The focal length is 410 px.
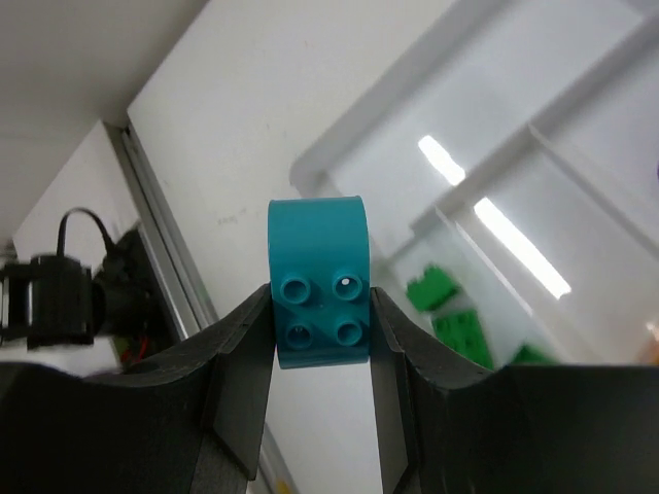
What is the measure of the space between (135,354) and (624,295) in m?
0.469

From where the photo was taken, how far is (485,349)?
0.278 meters

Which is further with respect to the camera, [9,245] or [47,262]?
[9,245]

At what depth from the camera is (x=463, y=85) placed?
324 millimetres

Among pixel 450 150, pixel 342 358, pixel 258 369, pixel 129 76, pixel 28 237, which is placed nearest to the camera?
pixel 258 369

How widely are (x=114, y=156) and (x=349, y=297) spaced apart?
535 millimetres

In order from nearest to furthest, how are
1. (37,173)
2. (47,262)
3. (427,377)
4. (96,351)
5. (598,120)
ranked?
1. (427,377)
2. (598,120)
3. (47,262)
4. (96,351)
5. (37,173)

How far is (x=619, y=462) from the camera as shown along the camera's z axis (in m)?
0.029

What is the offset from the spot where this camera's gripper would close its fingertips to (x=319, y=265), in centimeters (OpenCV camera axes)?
(0.0, -1.2, -2.1)

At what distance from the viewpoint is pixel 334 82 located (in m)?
0.390

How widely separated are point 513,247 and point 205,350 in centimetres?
25.3

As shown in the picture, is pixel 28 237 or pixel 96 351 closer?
pixel 96 351

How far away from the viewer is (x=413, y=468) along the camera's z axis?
0.218 ft

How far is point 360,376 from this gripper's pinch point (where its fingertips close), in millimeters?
207

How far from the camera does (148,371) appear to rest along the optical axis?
0.238ft

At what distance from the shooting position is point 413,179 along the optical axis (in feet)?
1.095

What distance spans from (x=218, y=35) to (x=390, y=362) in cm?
51.4

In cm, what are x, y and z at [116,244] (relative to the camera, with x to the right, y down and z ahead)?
(-28.0, 0.0, 50.7)

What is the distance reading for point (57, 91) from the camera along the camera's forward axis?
517mm

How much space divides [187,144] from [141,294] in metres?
0.185

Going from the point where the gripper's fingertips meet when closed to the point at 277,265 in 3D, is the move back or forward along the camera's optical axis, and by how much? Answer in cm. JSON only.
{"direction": "back", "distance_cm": 2.2}

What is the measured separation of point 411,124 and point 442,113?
2.7cm

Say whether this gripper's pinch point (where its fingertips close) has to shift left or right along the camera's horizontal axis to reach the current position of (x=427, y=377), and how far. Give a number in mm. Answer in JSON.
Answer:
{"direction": "right", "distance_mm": 21}

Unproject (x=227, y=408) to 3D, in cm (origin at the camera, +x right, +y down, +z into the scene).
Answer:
(-2.3, 3.3, 8.2)

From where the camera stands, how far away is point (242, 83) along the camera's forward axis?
0.454 m

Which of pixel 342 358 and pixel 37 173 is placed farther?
pixel 37 173

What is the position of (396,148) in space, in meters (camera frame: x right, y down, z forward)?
(0.050, -0.082, 0.346)
